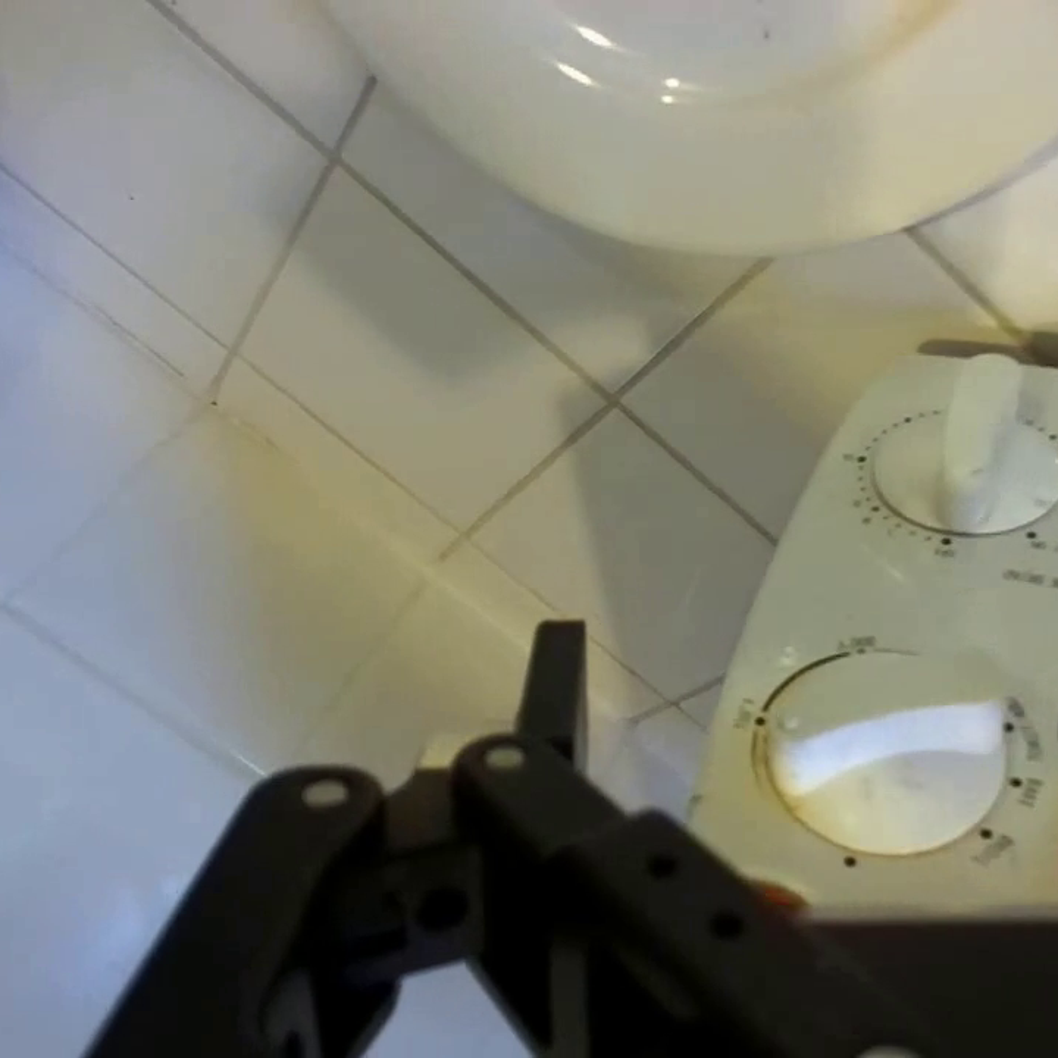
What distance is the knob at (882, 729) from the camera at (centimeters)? 18
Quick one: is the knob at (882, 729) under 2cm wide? no
